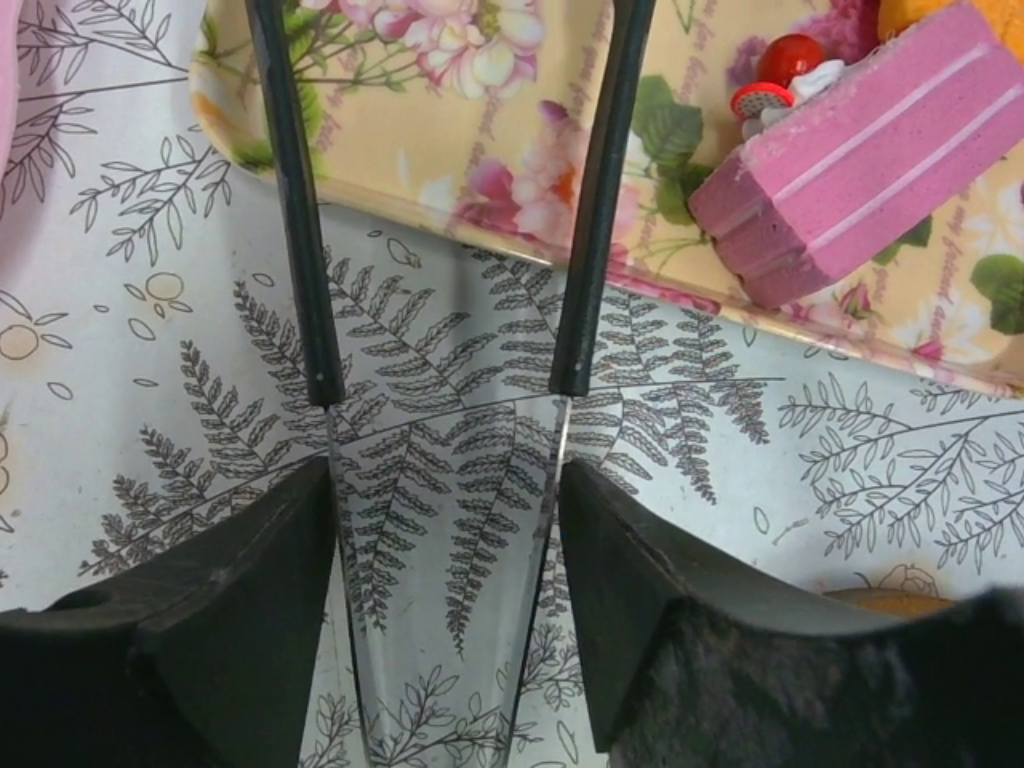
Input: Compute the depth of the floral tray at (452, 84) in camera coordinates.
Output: 16.3 centimeters.
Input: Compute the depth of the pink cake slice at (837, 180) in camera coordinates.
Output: 13.8 centimeters.
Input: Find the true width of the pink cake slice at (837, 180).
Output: 3.3 centimeters.
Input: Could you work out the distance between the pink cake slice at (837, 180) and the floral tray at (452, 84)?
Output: 8.7 centimeters.
